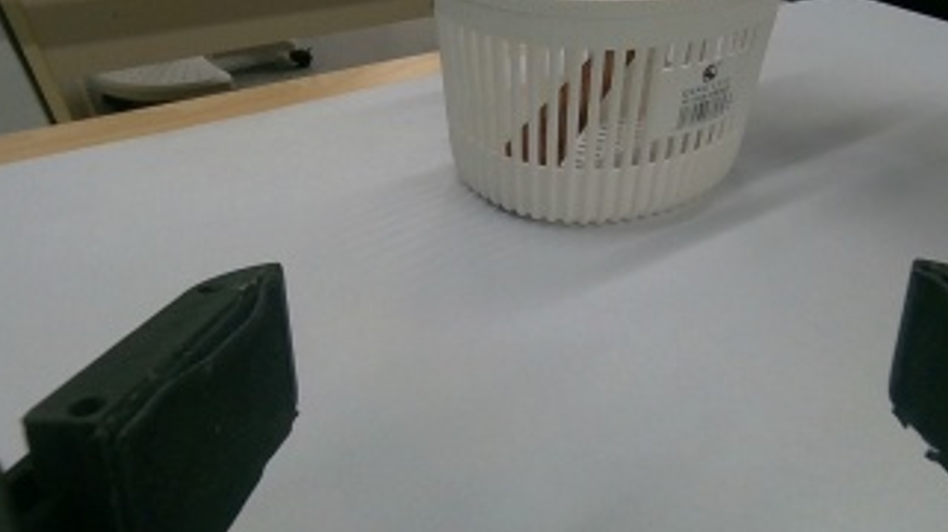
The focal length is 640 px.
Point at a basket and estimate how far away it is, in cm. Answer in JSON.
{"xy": [592, 116], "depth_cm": 25.3}
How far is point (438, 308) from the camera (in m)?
0.244
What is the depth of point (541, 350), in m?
0.227
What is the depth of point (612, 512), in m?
0.177
